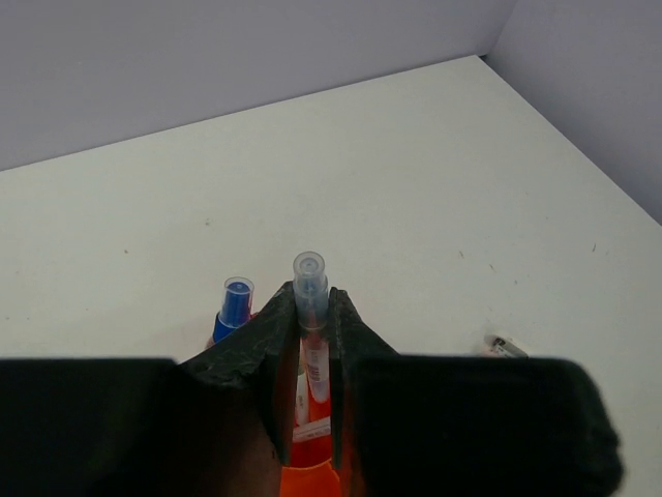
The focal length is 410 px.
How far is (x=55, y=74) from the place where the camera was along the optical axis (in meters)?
0.371

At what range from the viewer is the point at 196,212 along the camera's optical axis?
428 millimetres

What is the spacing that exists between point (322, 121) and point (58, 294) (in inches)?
14.05

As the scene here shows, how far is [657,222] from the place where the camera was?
1.844 feet

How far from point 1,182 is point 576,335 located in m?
0.614

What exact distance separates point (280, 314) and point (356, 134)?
45.2cm

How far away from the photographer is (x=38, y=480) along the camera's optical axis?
0.028 metres

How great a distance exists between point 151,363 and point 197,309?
35.3 centimetres

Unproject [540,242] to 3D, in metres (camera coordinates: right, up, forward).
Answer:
(0.249, 0.011, 0.481)

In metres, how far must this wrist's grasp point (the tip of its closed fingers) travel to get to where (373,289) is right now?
0.269

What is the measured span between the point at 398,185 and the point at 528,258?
17.1 cm

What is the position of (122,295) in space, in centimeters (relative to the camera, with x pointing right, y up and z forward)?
(-19.0, -4.0, 36.8)

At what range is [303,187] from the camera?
46.8 centimetres

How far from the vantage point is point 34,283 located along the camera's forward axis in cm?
36.1

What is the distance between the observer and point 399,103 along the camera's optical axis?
0.579 m

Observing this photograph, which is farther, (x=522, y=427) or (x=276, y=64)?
(x=276, y=64)

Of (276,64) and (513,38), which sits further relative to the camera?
(513,38)

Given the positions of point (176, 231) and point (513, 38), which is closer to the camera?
point (176, 231)

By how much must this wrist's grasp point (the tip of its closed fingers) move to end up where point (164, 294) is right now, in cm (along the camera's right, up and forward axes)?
(-14.8, -2.3, 22.6)

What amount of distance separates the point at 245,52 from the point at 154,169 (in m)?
0.166

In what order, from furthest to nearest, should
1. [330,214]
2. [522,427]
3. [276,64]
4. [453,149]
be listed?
[453,149]
[276,64]
[330,214]
[522,427]

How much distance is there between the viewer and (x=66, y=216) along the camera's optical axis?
40.1 cm

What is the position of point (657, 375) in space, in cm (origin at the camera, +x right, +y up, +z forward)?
(33.4, -12.6, 41.1)

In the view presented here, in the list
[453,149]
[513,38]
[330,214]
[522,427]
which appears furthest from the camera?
[513,38]

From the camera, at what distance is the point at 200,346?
0.356 meters

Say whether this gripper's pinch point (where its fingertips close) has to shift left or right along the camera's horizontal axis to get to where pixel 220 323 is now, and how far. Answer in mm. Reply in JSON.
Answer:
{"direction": "left", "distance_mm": 58}

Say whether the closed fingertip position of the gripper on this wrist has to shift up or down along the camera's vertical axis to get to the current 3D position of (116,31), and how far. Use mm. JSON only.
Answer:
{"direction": "up", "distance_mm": 219}
